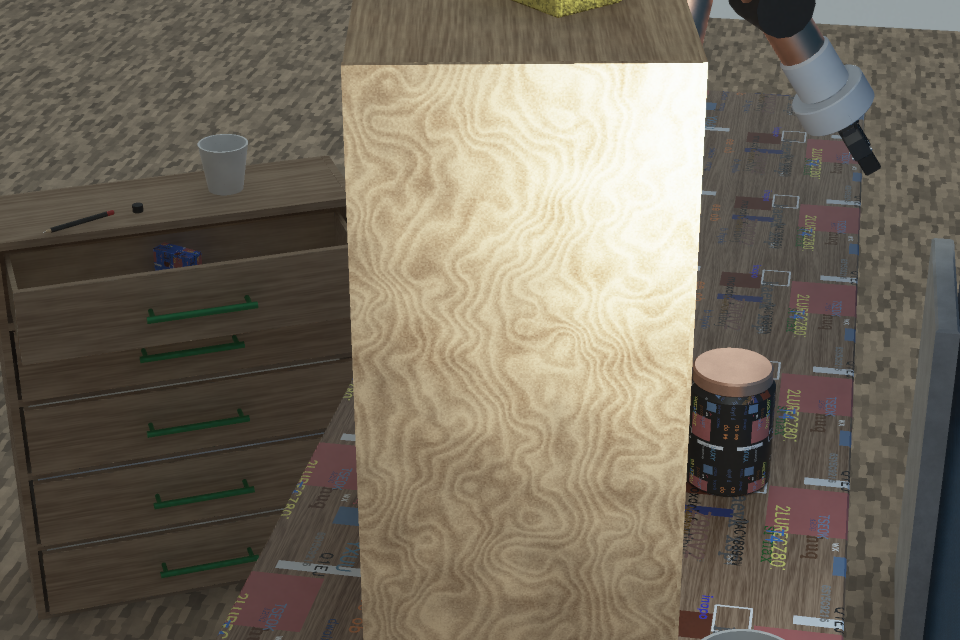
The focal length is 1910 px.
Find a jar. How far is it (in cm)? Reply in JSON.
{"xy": [731, 422], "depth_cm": 182.3}
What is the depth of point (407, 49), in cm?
133.7
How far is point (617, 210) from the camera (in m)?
1.36
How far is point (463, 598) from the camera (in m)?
1.51
